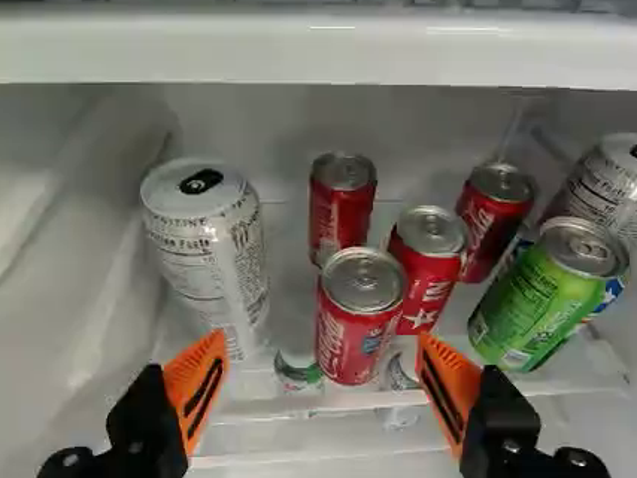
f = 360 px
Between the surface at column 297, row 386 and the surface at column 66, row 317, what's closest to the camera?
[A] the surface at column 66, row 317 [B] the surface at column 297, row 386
[A] the surface at column 66, row 317
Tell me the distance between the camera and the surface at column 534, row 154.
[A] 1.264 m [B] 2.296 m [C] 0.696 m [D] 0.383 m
[D] 0.383 m
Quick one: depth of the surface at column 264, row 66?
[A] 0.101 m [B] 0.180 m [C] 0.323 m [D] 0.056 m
[A] 0.101 m
